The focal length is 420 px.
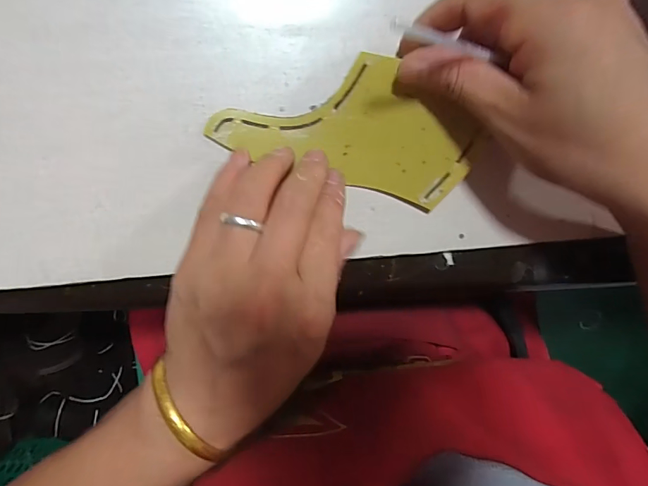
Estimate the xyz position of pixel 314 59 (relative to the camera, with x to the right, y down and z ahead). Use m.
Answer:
(-0.005, -0.100, 0.224)

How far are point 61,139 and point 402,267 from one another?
0.206 metres

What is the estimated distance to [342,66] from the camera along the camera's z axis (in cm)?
22.6

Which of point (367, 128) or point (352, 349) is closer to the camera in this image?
point (367, 128)

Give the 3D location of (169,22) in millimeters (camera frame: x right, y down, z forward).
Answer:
(-81, -116, 214)

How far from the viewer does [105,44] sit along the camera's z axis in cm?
21.3

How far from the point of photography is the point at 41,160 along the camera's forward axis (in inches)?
8.72

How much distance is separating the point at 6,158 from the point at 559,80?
27.0 cm

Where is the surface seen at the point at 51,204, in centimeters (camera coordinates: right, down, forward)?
(-15.1, -2.2, 22.6)

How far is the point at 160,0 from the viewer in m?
0.211

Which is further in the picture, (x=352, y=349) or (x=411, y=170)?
(x=352, y=349)

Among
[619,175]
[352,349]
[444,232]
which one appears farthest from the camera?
[352,349]

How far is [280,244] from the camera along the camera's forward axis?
0.606ft

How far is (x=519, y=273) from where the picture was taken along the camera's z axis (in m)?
0.265

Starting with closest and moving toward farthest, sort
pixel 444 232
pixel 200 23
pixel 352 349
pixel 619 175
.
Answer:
pixel 619 175 → pixel 200 23 → pixel 444 232 → pixel 352 349

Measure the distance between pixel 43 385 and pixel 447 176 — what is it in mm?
890

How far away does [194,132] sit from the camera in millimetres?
226

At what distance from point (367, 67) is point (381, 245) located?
0.325 ft

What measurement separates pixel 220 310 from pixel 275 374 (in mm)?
39

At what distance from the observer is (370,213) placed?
0.245 meters

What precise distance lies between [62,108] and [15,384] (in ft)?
2.726

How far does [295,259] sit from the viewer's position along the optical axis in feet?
0.612

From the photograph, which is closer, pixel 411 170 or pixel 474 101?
pixel 474 101
